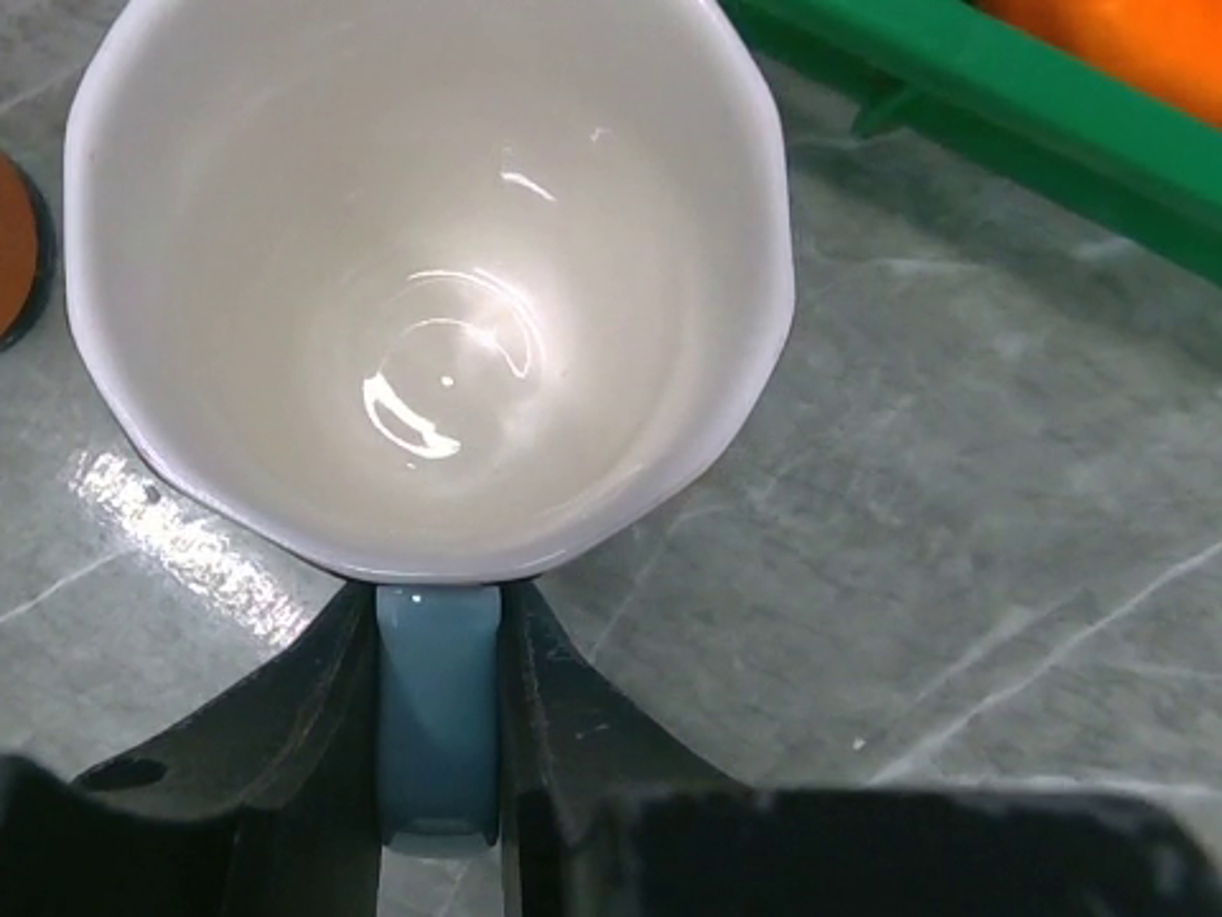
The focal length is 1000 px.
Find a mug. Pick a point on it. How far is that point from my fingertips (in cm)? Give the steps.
Where the fingertips would meet: at (450, 593), depth ≈ 14.9 cm
Mug: at (428, 266), depth ≈ 11.8 cm
Forward = object depth − fingertip depth = 11.8 − 14.9 = -3.1 cm
Right of the fingertips ≈ -0.1 cm
Down from the fingertips ≈ -4.2 cm
Total distance = √(forward² + right² + down²) = √((-3.1)² + (-0.1)² + (-4.2)²) = 5.2 cm
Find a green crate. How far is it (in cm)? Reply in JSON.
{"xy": [927, 62], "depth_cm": 17.1}
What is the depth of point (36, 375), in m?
0.23
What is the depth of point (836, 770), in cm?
23.9
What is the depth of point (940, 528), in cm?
23.6
